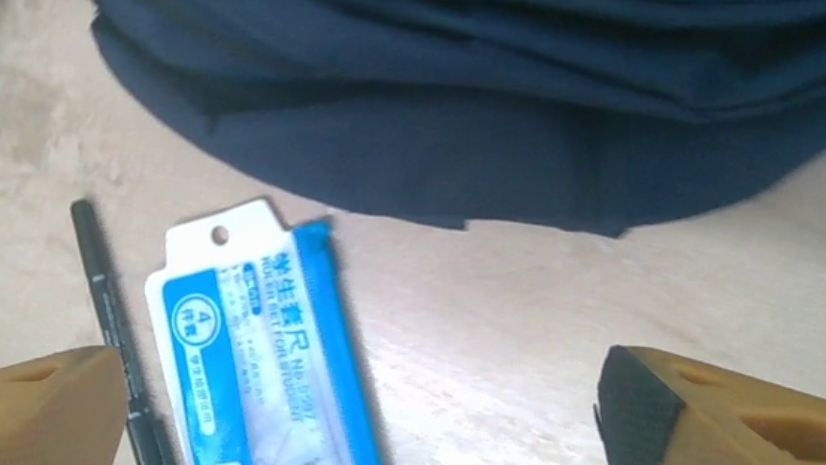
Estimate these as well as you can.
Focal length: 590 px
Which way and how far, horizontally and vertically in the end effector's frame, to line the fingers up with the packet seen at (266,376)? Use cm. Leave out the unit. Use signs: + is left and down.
3.6, 9.6

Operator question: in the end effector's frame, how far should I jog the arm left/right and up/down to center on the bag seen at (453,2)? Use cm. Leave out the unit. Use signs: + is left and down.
-2.1, -4.3

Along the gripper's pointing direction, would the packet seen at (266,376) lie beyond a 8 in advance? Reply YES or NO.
NO

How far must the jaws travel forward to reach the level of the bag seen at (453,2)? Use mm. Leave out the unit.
78

